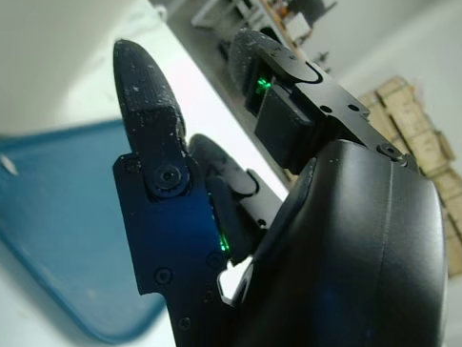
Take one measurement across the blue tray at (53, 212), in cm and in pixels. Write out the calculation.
Real span ≈ 14.8 cm
Opposite edges: (39, 135), (82, 328)
Span in pixels = √((82 - 39)² + (328 - 135)²) = 198 px
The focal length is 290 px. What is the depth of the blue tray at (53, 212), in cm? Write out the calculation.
Distance from the camera = focal length × real span / span in pixels = 290 × 14.8 / 198 = 21.7 cm
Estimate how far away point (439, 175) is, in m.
2.939
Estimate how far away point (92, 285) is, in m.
0.207
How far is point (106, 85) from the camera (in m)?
0.325
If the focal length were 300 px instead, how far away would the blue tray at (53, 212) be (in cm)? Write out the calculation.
Distance from the camera = focal length × real span / span in pixels = 300 × 14.8 / 198 = 22.4 cm
